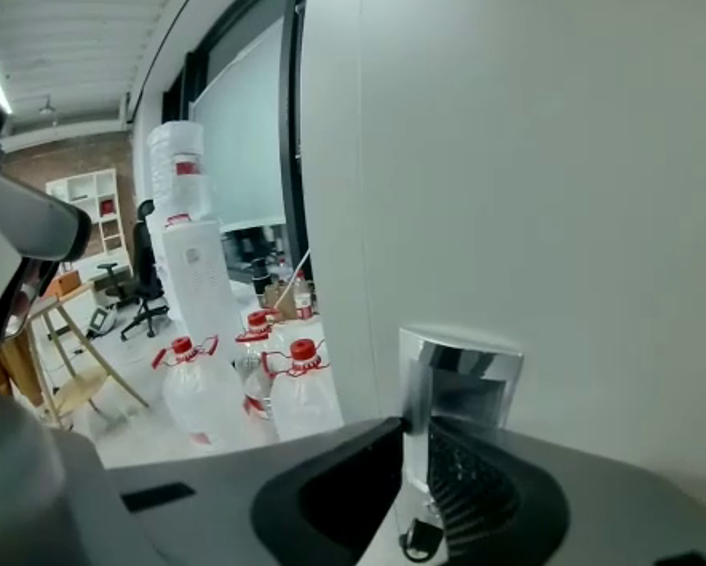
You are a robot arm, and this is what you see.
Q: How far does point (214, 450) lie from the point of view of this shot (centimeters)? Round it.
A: About 73 centimeters from the camera.
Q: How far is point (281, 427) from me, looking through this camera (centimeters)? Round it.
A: About 61 centimeters from the camera.
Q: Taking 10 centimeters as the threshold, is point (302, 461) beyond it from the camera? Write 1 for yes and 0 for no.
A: 0
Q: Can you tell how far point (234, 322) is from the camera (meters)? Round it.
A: Estimated at 1.24 meters.
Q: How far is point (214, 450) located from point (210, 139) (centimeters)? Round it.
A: That's roughly 208 centimeters.
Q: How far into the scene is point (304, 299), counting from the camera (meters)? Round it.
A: Point (304, 299) sits about 1.01 meters away.
